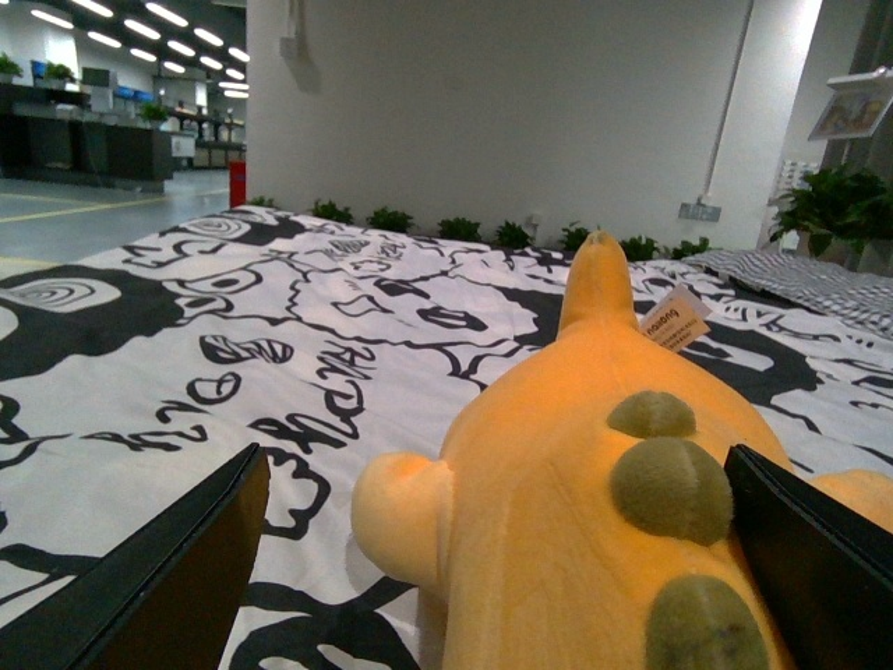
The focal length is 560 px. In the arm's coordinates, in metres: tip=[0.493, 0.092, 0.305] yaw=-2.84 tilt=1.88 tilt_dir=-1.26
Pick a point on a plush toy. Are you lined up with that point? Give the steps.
Plush toy: at (558, 518)
Where the gripper would land if lowered vertically: (479, 603)
Offset right in the image ≈ 0.015 m
Offset up in the image ≈ 0.007 m
Image right, in the arm's axes = (cos(yaw), sin(yaw)) = (cos(-2.84), sin(-2.84)) = (-0.955, -0.297)
Image up, in the arm's axes = (-sin(yaw), cos(yaw)) = (0.297, -0.955)
Move = offset right · image right + offset up · image up = 0.015 · (-0.955, -0.297) + 0.007 · (0.297, -0.955) = (-0.012, -0.011) m
New position = tip + move = (0.493, 0.092) + (-0.012, -0.011) = (0.481, 0.081) m
Length of the move = √((-0.012)² + (-0.011)²) = 0.016 m
Lined up (within 0.02 m)? 0.016 < 0.02, so yes
